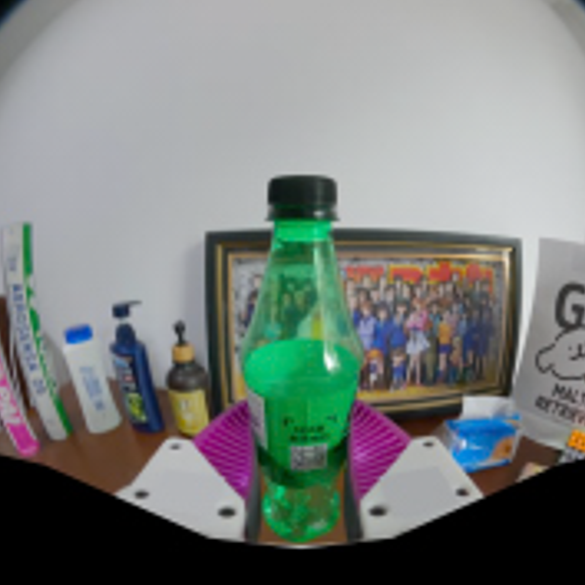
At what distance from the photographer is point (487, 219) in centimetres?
50.9

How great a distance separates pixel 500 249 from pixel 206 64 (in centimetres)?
74.9

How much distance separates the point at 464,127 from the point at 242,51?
20.73 inches

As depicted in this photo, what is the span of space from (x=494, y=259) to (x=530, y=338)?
18.0cm

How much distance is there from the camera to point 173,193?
0.538 meters

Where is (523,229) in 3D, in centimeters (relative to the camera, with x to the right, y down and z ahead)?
(54.4, -14.5, 50.3)

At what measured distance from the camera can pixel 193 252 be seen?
55.6 centimetres

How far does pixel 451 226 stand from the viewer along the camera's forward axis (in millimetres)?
518

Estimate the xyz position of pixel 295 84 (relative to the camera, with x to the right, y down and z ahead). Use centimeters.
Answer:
(0.3, -43.0, 48.4)

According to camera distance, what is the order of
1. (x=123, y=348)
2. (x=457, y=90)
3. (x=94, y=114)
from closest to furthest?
(x=123, y=348) → (x=457, y=90) → (x=94, y=114)

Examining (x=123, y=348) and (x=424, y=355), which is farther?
(x=424, y=355)

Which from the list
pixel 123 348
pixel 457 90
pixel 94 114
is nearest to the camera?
pixel 123 348

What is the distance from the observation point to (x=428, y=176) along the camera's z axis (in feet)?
1.654

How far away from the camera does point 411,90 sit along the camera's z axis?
1.540 ft

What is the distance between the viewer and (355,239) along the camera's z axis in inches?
18.56

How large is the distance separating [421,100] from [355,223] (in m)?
0.325

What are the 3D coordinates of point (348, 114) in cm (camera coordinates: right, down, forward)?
(11.0, -35.7, 49.1)

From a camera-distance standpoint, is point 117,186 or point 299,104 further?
point 117,186

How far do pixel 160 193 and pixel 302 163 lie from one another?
0.988 feet

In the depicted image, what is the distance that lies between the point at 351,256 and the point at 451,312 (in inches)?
8.51

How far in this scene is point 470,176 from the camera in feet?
1.626

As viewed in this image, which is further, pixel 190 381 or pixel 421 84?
pixel 421 84

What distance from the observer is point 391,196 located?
1.695 ft
